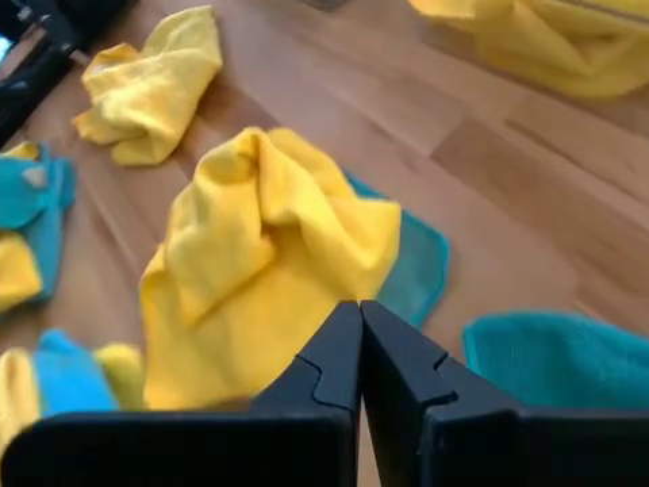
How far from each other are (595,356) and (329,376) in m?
0.19

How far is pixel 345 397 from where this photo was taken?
2.42 inches

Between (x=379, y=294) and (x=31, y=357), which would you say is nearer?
(x=379, y=294)

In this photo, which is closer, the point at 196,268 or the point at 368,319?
the point at 368,319

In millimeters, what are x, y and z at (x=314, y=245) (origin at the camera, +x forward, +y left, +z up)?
(235, 5, -1)

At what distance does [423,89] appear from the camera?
0.31 meters

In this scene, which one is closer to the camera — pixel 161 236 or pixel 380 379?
pixel 380 379

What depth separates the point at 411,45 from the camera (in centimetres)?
33.0

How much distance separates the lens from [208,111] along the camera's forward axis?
15.96 inches

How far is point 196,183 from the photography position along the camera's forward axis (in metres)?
0.28

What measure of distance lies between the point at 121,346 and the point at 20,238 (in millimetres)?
174

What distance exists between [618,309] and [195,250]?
0.23 metres

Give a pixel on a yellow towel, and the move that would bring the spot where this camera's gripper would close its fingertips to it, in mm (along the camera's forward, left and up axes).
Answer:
(584, 39), offset (132, -133, 131)

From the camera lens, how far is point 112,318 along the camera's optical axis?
366 millimetres

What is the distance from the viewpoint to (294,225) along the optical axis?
24.7 centimetres

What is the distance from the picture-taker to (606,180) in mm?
239

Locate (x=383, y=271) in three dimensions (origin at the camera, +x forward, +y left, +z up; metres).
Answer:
(0.239, -0.032, -0.015)
